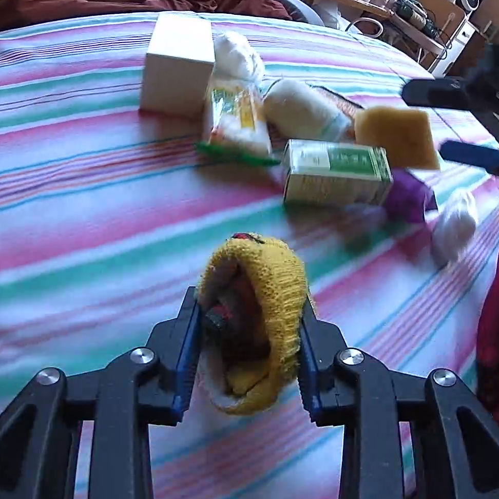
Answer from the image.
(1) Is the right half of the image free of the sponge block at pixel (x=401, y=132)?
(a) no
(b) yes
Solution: (a)
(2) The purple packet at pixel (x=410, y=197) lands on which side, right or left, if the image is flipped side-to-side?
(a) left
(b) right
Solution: (a)
